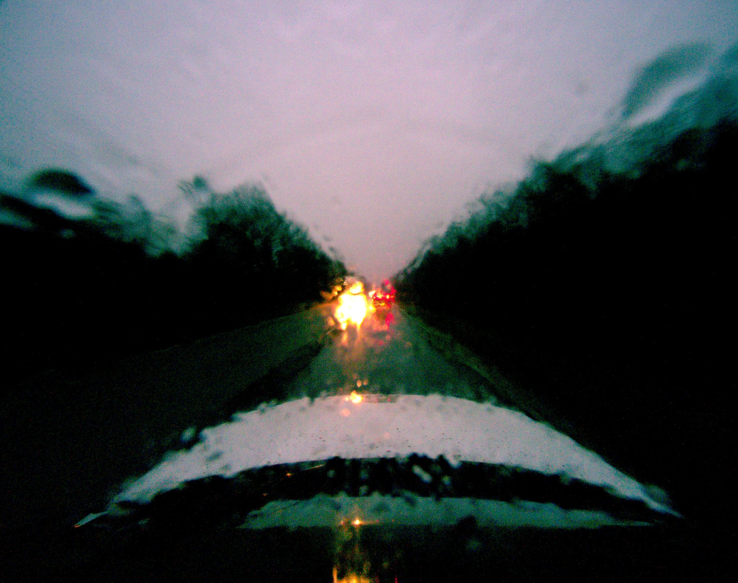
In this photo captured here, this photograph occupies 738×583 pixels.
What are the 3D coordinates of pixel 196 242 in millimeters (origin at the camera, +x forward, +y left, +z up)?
(19971, 12834, 3383)

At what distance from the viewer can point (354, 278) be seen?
4260cm

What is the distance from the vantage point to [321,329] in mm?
11232

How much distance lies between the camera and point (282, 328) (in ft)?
37.7

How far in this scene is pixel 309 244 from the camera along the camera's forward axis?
37.0m

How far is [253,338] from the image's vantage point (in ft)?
29.6

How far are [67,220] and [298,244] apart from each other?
2819 cm

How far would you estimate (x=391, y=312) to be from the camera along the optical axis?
76.2ft

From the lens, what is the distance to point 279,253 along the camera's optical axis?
2959 cm

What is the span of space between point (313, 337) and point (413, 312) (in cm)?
1155

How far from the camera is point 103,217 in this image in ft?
36.5

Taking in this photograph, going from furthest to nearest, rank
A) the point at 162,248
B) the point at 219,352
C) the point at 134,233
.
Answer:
the point at 162,248 → the point at 134,233 → the point at 219,352

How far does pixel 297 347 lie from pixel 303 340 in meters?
0.98

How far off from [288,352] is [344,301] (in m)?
33.8

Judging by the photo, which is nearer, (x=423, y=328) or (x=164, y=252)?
(x=423, y=328)

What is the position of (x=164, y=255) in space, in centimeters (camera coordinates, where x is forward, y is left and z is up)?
(1317, 1000, 160)

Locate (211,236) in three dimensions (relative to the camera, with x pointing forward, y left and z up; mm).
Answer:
(18143, 10668, 3441)

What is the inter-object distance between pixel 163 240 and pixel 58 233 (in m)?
4.86

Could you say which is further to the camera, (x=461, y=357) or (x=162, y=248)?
(x=162, y=248)

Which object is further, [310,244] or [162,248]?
[310,244]

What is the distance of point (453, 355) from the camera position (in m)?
6.86

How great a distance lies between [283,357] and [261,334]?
423cm

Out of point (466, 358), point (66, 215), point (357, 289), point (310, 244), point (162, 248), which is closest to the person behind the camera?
point (466, 358)
